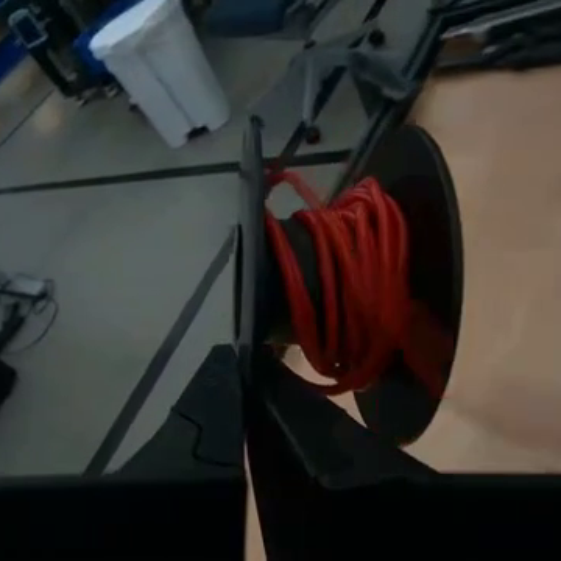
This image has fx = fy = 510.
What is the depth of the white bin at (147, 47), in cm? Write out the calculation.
Physical size ≈ 38.6 cm
Opposite edges: (127, 89), (203, 53)
Apparent size = √((203 − 127)² + (89 − 53)²) = 84 px
Depth = focal length × physical size / apparent size = 510 × 38.6 / 84 = 234.4 cm
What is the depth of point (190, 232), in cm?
198.6
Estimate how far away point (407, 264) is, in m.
0.111
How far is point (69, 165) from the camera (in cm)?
322.6
